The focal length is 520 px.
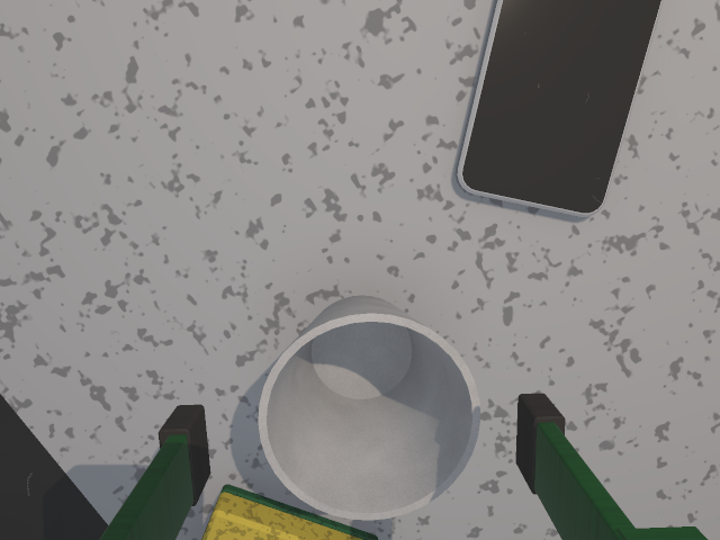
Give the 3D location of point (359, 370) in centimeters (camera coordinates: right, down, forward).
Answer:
(0.0, 5.1, 26.3)

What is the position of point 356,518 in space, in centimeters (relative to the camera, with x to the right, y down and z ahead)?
(-0.1, 9.3, 19.6)

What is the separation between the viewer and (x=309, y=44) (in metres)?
0.24

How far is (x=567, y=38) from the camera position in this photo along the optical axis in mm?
233

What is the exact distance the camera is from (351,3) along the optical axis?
0.770 ft

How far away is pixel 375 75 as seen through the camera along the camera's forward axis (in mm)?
241

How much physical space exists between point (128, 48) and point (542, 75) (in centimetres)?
18.7

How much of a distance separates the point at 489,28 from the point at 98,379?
0.25 meters

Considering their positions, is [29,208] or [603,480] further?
[603,480]

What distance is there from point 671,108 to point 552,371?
0.14 m

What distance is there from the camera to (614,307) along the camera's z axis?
0.27 metres

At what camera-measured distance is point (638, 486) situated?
286 millimetres

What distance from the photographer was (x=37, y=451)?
26.9 cm

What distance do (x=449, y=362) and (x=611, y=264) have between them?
4.64 inches

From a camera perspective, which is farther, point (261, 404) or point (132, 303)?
point (132, 303)

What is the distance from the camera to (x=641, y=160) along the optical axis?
0.25 metres

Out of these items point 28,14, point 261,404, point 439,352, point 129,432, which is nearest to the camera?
point 261,404

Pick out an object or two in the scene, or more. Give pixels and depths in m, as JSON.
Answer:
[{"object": "cup", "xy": [368, 412], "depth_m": 0.255}, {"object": "phone", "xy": [555, 100], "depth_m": 0.238}]
